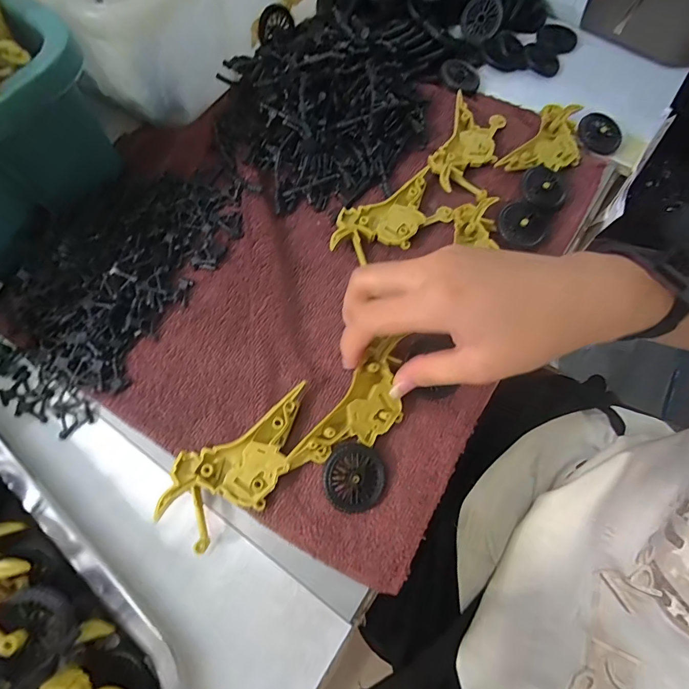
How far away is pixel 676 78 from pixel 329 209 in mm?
378

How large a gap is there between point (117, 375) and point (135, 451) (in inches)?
2.00

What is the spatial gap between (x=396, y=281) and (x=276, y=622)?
0.654 feet

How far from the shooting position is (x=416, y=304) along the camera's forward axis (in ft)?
0.621

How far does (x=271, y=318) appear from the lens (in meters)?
0.260

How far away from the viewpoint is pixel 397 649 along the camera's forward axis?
339 mm

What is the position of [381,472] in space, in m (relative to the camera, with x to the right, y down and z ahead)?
(0.022, 0.076, 0.231)

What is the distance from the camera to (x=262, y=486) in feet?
0.735

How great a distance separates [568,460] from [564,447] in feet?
0.040

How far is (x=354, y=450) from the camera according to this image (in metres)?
0.230

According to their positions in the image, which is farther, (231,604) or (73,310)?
(73,310)

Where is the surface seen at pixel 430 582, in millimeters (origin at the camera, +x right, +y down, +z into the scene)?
(74, 206, 334)

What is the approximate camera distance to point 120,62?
0.282 meters

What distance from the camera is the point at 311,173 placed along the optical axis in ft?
1.007

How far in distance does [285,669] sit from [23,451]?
203mm

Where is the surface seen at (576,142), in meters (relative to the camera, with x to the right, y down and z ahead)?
(0.194, -0.169, 0.323)

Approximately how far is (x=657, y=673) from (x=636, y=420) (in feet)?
0.867

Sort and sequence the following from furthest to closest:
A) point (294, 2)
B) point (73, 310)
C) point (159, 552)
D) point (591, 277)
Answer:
point (294, 2), point (73, 310), point (159, 552), point (591, 277)

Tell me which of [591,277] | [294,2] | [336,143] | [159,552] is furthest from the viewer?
[294,2]

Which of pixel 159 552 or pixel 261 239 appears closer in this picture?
pixel 159 552

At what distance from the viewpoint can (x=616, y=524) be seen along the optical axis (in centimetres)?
26.0

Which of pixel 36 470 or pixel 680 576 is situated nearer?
pixel 680 576

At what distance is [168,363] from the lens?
259mm
